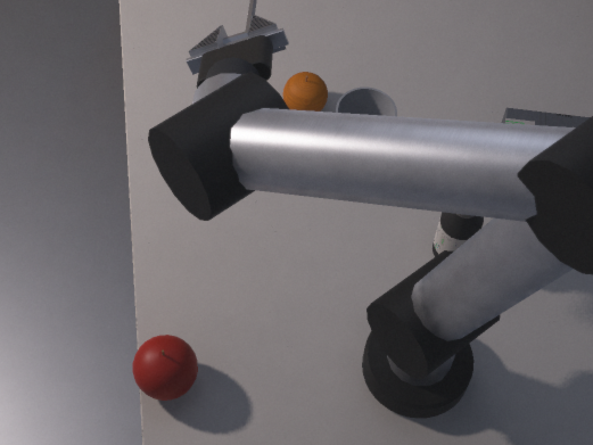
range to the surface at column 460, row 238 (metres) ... 1.35
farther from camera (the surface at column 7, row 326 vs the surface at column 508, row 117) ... surface at column 7, row 326
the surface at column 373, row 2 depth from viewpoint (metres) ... 1.64
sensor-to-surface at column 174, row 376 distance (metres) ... 1.24
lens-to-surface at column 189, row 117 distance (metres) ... 0.98
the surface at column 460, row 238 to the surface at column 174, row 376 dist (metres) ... 0.39
